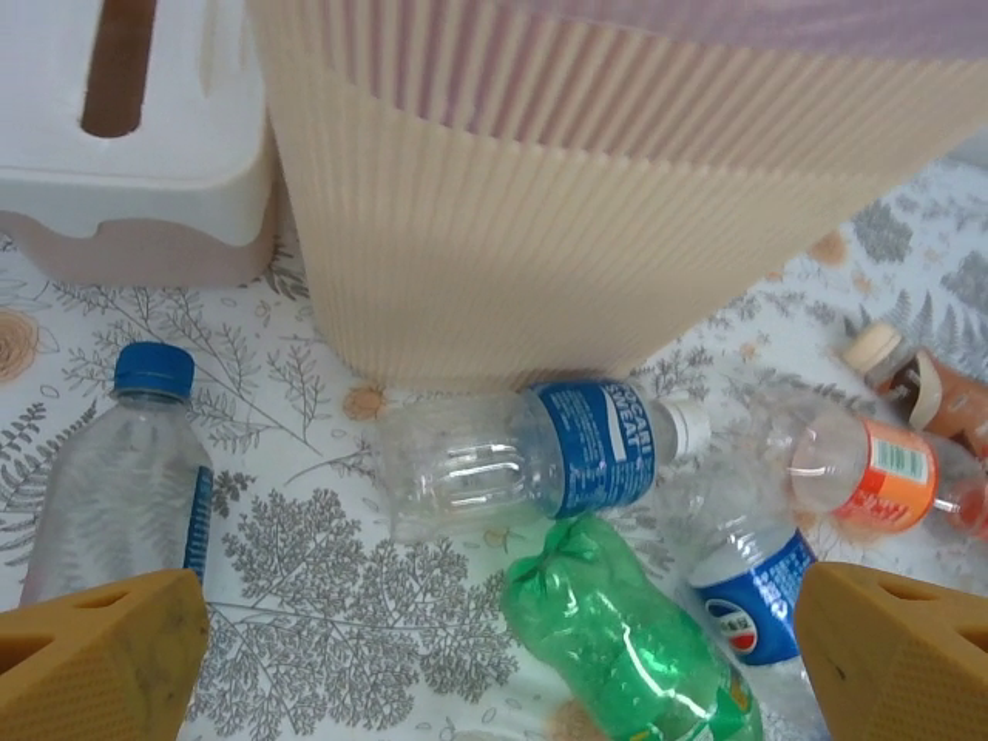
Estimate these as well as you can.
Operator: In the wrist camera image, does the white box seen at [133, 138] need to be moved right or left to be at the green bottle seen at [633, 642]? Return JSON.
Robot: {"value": "right"}
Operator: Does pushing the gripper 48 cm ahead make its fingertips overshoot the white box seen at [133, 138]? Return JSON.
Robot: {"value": true}
